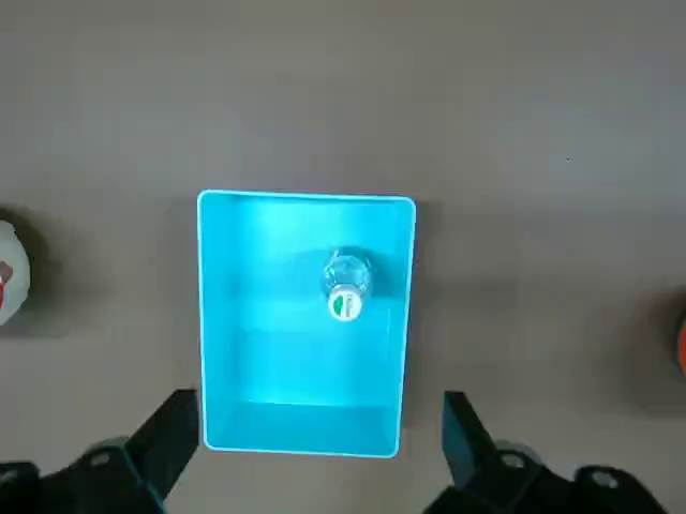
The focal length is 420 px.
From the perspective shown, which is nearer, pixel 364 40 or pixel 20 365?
pixel 364 40

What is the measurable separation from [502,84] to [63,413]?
0.779 meters

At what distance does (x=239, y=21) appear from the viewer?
20.37 inches

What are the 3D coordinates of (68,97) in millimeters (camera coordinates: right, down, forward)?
(-361, -216, 537)

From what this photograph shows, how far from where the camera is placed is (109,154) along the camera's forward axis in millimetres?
549

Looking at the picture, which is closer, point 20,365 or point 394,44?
point 394,44

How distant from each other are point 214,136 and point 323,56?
6.82 inches

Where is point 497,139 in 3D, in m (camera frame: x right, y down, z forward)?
(0.199, -0.161, 0.540)

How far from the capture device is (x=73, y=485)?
0.089 m

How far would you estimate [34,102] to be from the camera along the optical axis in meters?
0.539

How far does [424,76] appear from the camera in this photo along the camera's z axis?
0.526m

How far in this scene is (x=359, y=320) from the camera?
58.5 centimetres

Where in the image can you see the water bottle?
[347,286]

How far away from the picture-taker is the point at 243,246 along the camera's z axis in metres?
0.568

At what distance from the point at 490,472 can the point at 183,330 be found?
0.568m

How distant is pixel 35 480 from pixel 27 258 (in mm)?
567

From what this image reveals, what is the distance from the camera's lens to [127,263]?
57.6 centimetres

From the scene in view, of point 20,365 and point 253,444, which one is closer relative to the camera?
point 253,444
